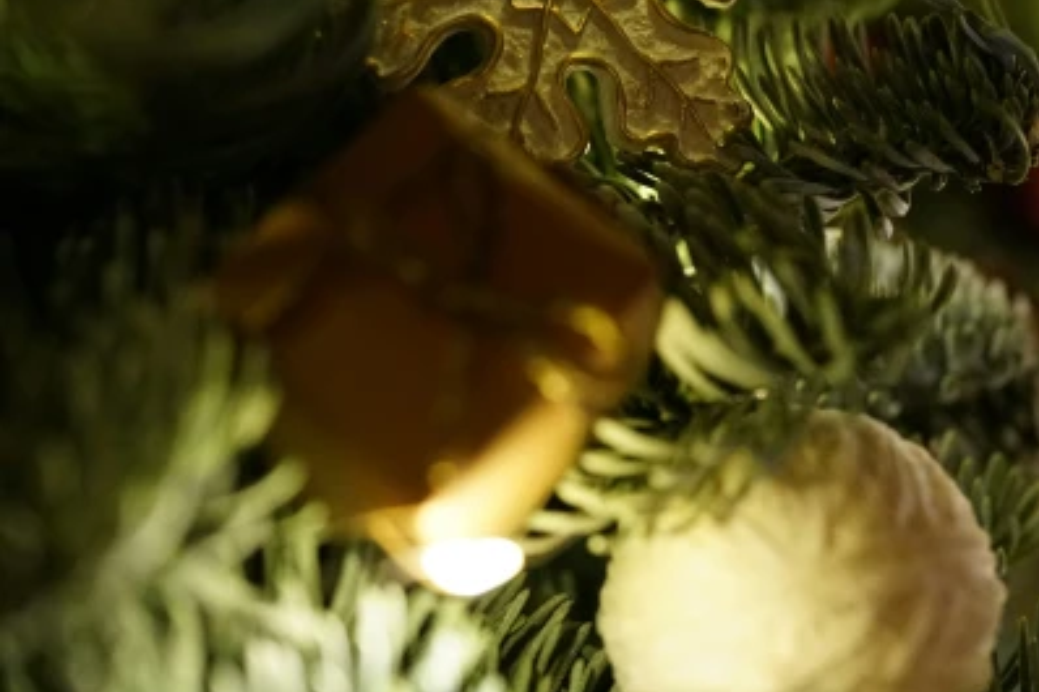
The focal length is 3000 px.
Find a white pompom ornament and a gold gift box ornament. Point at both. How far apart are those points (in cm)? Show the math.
White pompom ornament: pixel (810, 622), depth ≈ 49.1 cm
Gold gift box ornament: pixel (442, 335), depth ≈ 46.7 cm
Offset across the image ≈ 7.6 cm
Depth offset = 49.1 - 46.7 = 2.4 cm
Distance = √(offset across the image² + depth offset²) = √(7.6² + 2.4²) = 8.0 cm
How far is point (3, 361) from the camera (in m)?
0.46
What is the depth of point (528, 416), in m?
0.47
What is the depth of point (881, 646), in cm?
49.4
